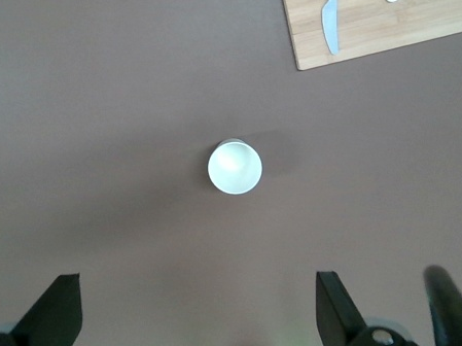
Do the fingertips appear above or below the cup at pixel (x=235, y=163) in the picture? below
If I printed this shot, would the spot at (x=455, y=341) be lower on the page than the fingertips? yes
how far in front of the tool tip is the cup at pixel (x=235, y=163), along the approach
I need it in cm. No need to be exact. 41
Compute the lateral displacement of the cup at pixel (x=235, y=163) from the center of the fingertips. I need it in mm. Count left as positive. -30
